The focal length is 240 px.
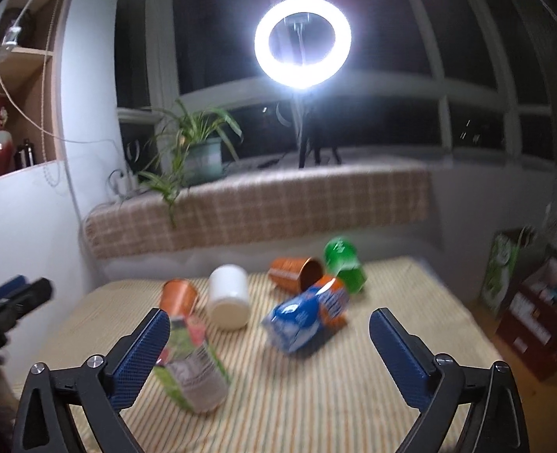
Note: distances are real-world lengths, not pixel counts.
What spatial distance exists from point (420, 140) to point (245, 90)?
1.014 meters

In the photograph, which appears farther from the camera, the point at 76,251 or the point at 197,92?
the point at 197,92

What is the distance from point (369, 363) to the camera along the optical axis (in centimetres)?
25.5

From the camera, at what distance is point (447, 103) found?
102.7 centimetres

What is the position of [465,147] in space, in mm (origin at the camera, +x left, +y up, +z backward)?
(-1178, 516, -1108)

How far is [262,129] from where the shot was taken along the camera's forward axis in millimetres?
1200

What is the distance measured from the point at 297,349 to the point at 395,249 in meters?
0.367

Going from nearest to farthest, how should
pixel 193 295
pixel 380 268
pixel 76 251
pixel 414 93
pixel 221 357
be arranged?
pixel 221 357 < pixel 193 295 < pixel 380 268 < pixel 76 251 < pixel 414 93

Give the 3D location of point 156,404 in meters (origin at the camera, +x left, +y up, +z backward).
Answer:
(0.156, -0.226, -0.214)

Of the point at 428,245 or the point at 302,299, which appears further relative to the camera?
the point at 428,245

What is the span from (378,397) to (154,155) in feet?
4.446

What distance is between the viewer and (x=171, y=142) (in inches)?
46.03

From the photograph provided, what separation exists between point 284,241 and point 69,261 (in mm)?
617

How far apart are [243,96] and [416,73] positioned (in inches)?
40.42

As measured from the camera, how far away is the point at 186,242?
550 millimetres

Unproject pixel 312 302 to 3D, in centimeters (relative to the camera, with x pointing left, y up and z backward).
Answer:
(-4.6, -10.2, -30.9)

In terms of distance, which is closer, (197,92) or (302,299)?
(302,299)

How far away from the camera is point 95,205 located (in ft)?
2.026

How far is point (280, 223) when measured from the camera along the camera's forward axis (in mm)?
524

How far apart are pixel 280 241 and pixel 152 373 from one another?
0.377 meters

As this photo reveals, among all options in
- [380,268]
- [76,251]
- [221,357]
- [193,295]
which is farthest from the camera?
[76,251]

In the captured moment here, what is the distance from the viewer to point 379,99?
3.639 ft

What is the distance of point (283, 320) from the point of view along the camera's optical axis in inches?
11.07
